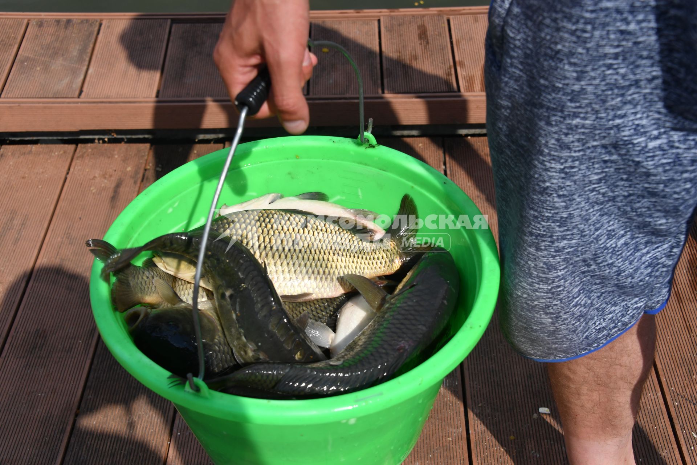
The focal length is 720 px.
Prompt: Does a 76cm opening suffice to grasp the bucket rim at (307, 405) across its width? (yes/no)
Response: yes

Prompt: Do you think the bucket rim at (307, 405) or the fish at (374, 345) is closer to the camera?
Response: the bucket rim

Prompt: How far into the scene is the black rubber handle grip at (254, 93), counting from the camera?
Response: 57.6cm

